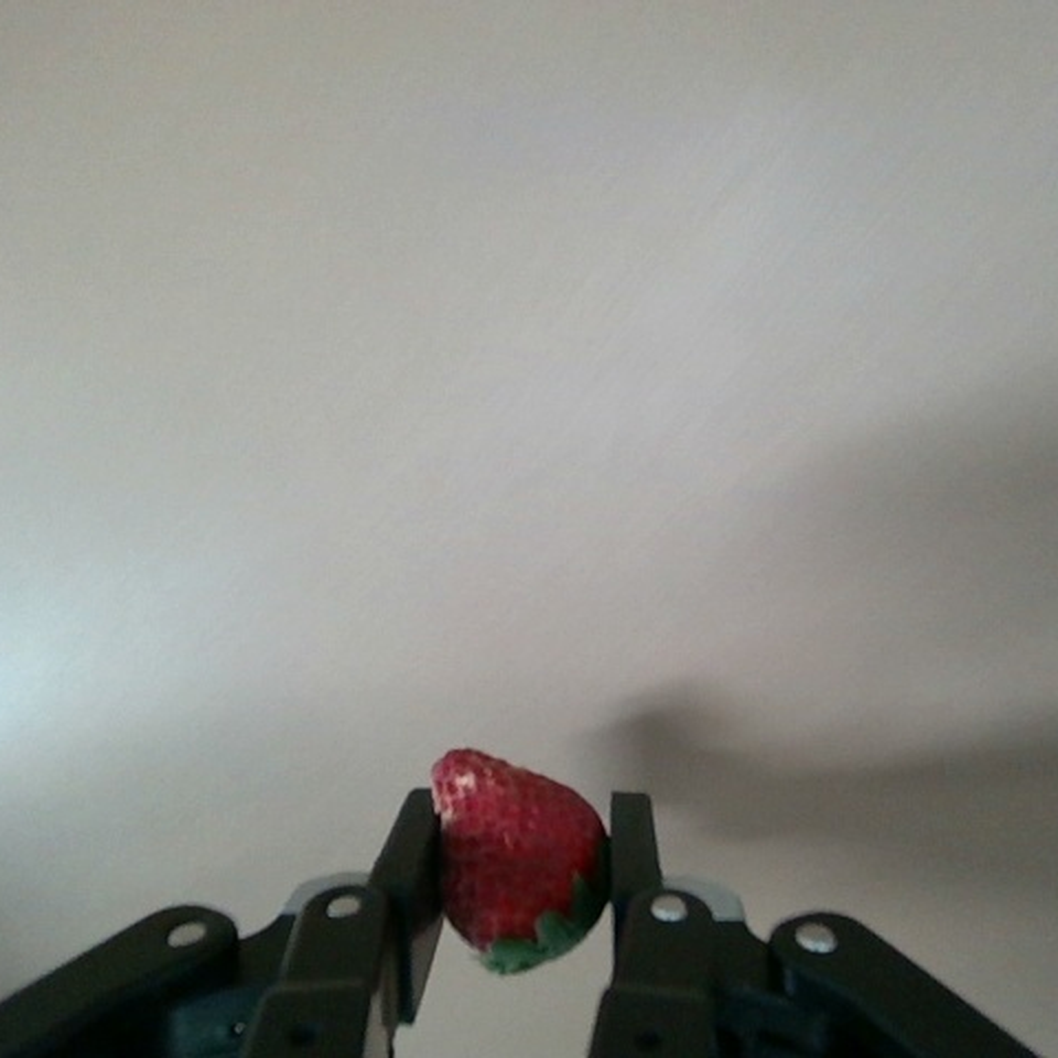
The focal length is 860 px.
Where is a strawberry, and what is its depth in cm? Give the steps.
Pixel: (523, 838)
Endpoints: (514, 767), (532, 966)
Size in the image = sqrt((532 - 514)**2 + (966 - 767)**2) = 200 px
Physical size ~ 3.1 cm
Distance from the camera = focal length * physical size / size in the image = 860 * 3.1 / 200 = 13.3 cm
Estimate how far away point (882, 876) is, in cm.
18.0
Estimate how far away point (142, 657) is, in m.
0.260
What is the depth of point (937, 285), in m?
0.158
